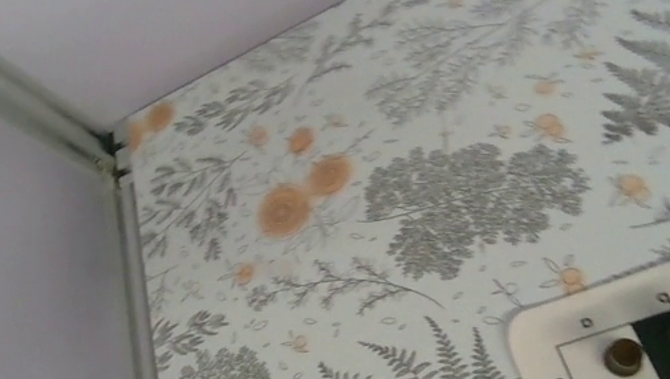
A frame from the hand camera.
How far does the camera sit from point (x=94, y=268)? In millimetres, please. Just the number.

465

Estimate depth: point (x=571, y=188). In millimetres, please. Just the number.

343

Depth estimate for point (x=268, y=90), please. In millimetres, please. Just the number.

452

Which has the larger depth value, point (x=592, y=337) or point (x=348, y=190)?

point (x=348, y=190)

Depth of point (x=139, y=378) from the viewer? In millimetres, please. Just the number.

405

